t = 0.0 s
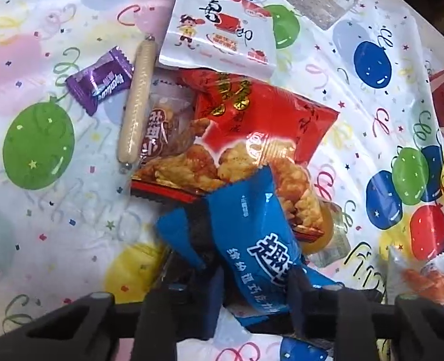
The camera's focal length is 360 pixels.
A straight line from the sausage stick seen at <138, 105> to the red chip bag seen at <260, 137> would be 8.2 centimetres long.
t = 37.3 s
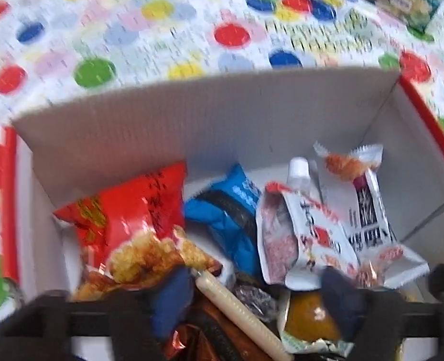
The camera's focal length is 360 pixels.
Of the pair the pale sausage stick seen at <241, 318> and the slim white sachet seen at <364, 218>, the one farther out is the slim white sachet.
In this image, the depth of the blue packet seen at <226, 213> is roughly 24.4 centimetres.
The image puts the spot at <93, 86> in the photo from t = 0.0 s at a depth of 19.5 centimetres.
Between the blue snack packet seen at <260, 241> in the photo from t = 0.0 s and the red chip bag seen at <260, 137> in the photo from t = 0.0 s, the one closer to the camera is the blue snack packet.
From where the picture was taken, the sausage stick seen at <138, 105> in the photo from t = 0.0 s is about 20.2 centimetres away.
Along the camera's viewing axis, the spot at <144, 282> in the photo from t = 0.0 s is 19.1 centimetres out.
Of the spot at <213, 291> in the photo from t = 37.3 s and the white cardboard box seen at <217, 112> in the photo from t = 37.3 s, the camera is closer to the spot at <213, 291> in the photo from t = 37.3 s.
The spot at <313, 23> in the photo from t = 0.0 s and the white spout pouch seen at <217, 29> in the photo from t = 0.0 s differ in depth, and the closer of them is the white spout pouch seen at <217, 29> in the photo from t = 0.0 s.
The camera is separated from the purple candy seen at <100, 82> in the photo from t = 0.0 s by 19.6 centimetres.
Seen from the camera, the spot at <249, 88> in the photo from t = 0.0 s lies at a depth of 17.2 centimetres.
